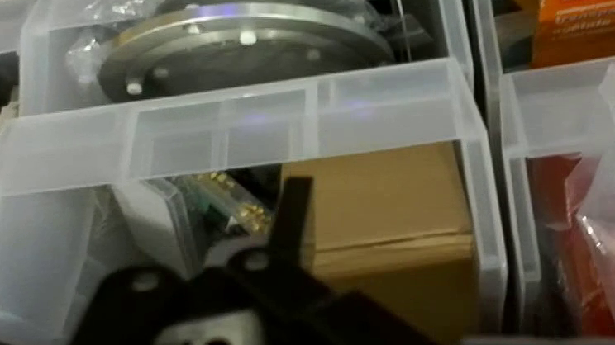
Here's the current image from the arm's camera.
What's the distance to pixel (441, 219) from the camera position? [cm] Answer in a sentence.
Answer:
The distance between the lens and pixel (441, 219) is 29.6cm.
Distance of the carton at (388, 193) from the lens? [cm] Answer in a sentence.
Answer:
The carton at (388, 193) is at a depth of 31.3cm.
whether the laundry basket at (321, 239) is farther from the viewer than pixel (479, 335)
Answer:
The camera can't see the laundry basket from here.
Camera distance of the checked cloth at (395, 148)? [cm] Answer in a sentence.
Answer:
I don't see any checked cloth in this image.
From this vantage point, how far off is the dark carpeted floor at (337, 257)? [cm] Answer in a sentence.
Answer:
No dark carpeted floor in view, so I can't say.
